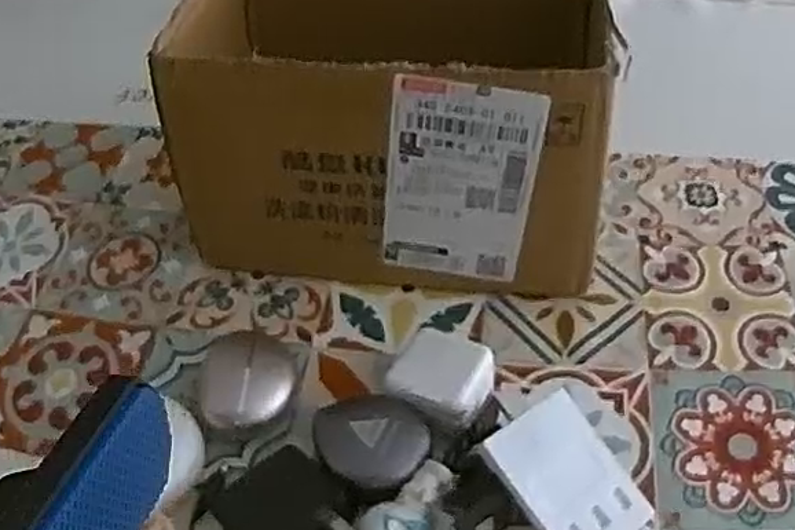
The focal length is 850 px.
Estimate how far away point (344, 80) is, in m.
0.41
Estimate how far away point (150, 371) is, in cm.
44.1
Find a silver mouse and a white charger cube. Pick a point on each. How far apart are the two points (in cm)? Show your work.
Silver mouse: at (246, 384), depth ~ 40.4 cm
White charger cube: at (444, 372), depth ~ 41.5 cm
Gap across the image ~ 10.0 cm
Depth gap = 41.5 - 40.4 = 1.1 cm
Distance = sqrt(gap across the image**2 + depth gap**2) = sqrt(10.0**2 + 1.1**2) = 10.1 cm
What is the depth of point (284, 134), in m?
0.43
